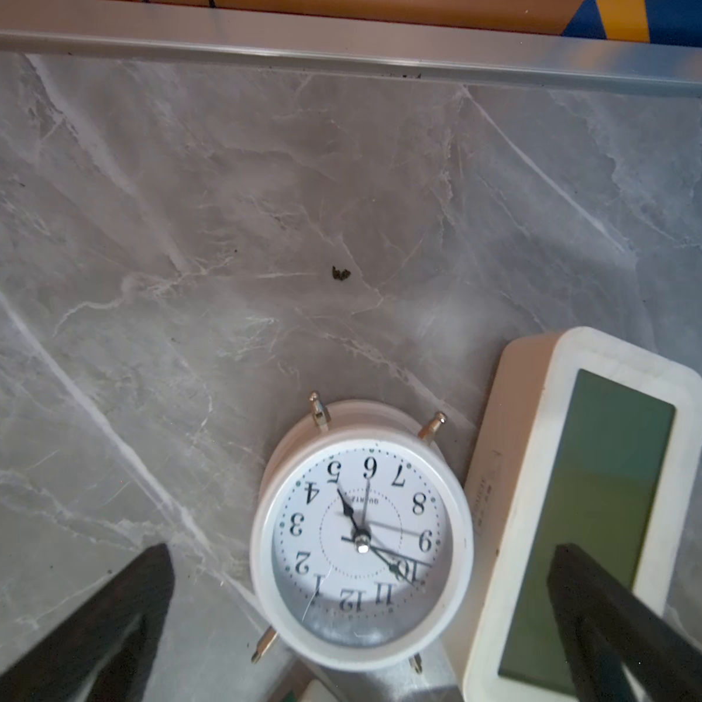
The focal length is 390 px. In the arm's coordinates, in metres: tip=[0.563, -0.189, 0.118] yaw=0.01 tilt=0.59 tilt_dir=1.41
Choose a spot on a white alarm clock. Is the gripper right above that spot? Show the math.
White alarm clock: pixel (361, 535)
Spot straight below the gripper: (351, 504)
Offset right in the picture ≈ 0.004 m
Offset up in the picture ≈ -0.011 m
Picture right, in the arm's axes = (cos(yaw), sin(yaw)) = (cos(0.01), sin(0.01)) = (1.000, 0.010)
Picture up, in the arm's axes = (-sin(yaw), cos(yaw)) = (-0.010, 1.000)
Move = offset right · picture right + offset up · picture up = 0.004 · (1.000, 0.010) + (-0.011) · (-0.010, 1.000) = (0.004, -0.011) m
New position = tip + move = (0.563, -0.189) + (0.004, -0.011) = (0.567, -0.200) m
Length of the move = √(0.004² + (-0.011)²) = 0.012 m
Lined up (within 0.02 m)? 0.012 < 0.02, so yes
